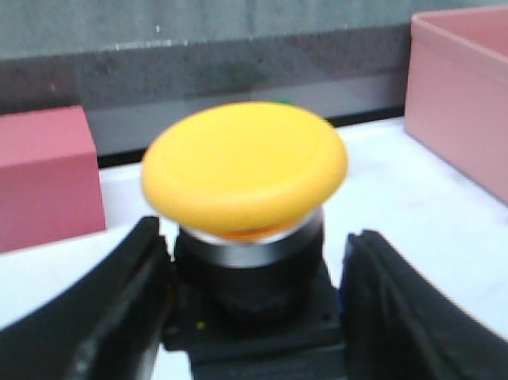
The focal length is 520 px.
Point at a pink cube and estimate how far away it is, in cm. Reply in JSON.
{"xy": [37, 173], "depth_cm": 27.7}
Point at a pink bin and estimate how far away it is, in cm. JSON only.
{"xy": [505, 91], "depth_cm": 33.3}
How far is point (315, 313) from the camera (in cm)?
11.0
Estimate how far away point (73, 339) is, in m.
0.071
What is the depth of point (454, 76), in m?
0.372
